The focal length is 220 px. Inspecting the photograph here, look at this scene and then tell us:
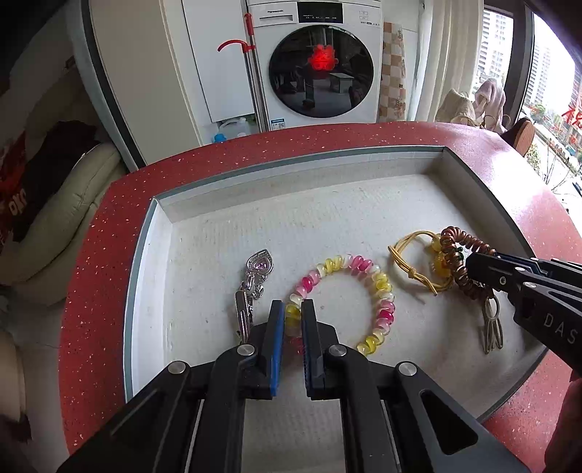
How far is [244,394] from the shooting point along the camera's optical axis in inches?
2.52

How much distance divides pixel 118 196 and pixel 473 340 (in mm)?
420

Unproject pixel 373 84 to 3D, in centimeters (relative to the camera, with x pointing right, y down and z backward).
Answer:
(40.1, -82.1, -85.2)

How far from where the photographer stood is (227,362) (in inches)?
2.76

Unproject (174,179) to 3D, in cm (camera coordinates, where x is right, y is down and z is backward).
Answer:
(-14.8, -8.7, -24.2)

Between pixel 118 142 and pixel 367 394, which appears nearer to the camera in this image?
pixel 367 394

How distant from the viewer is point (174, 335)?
0.428ft

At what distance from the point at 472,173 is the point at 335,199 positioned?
0.141 metres

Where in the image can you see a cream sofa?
(62,211)

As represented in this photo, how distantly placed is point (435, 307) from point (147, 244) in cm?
21.1

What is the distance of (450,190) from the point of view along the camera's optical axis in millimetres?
186

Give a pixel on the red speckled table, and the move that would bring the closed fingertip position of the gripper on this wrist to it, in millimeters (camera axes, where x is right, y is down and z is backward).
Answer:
[102, 255], offset (-215, -28, -54)

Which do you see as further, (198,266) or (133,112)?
(133,112)

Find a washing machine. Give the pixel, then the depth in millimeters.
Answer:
[320, 66], 760 millimeters

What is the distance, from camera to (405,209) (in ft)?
0.574

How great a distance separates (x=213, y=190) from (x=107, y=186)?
772mm

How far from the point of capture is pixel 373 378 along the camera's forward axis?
2.47 inches

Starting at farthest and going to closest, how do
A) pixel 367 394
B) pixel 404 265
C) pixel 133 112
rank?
pixel 133 112 → pixel 404 265 → pixel 367 394

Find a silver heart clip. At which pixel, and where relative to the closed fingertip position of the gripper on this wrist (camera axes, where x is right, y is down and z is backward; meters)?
(253, 280), offset (-0.025, -0.014, -0.010)

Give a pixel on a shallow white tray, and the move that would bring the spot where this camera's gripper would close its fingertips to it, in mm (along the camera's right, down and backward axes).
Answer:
(291, 171), offset (-1, -99, -48)

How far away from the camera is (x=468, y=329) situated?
111mm

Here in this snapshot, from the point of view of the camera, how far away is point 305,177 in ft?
0.607

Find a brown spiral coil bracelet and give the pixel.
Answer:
(458, 255)
